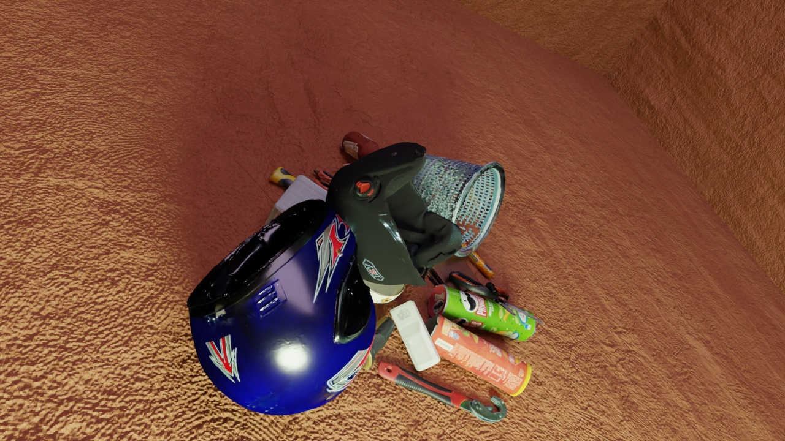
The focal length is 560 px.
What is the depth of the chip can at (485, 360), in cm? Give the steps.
Edge pixels: (426, 324), (528, 381)
True size across the line of sight ≈ 22.7 cm
Size in pixels = √((528 - 426)² + (381 - 324)²) = 117 px
Depth = focal length × true size / size in pixels = 560 × 22.7 / 117 = 108.6 cm
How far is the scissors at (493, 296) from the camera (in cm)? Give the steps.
Edge pixels: (448, 277), (543, 322)
True size across the line of sight ≈ 22.0 cm
Size in pixels = √((543 - 448)² + (322 - 277)²) = 105 px
Depth = focal length × true size / size in pixels = 560 × 22.0 / 105 = 117.3 cm
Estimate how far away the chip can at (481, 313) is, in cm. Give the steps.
Edge pixels: (429, 298), (535, 329)
True size across the line of sight ≈ 23.4 cm
Size in pixels = √((535 - 429)² + (329 - 298)²) = 110 px
Depth = focal length × true size / size in pixels = 560 × 23.4 / 110 = 119.1 cm
